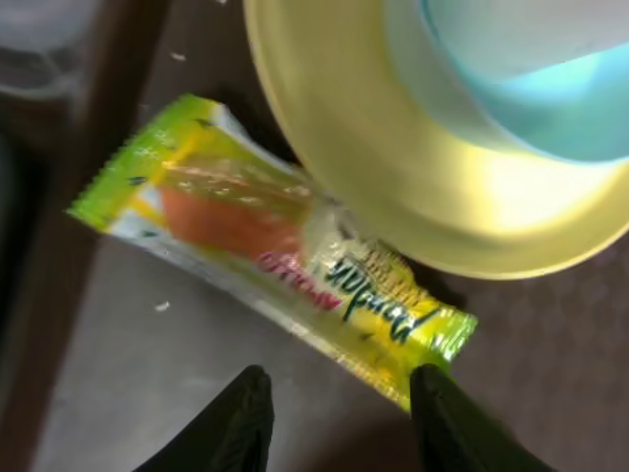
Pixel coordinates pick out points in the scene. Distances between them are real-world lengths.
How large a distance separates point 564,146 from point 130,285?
0.154 m

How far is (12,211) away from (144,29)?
0.069 meters

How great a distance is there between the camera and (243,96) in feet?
0.479

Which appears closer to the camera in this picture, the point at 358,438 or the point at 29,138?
the point at 29,138

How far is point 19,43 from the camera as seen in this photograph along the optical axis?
128mm

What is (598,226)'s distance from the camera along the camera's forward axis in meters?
0.167

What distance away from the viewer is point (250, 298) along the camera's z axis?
0.141 metres

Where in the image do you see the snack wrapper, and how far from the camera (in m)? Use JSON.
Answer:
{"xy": [262, 249], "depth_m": 0.142}

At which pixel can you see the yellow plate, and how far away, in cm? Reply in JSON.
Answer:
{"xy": [465, 215], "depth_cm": 16.1}

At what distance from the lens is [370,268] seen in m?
0.151

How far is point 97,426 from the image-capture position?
0.460 feet

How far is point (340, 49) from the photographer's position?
0.144 m

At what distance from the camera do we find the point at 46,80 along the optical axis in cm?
12.9

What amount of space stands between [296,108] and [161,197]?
5.1 centimetres

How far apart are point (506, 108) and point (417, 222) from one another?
0.058 m

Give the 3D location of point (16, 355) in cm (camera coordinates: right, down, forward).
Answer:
(-8.9, 3.6, 13.1)

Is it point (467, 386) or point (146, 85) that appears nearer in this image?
point (146, 85)

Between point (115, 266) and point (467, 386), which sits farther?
point (467, 386)

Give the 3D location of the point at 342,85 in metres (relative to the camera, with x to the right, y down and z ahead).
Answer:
(0.010, -0.051, 0.144)

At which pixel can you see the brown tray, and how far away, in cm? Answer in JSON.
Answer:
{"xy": [611, 380], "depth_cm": 18.5}
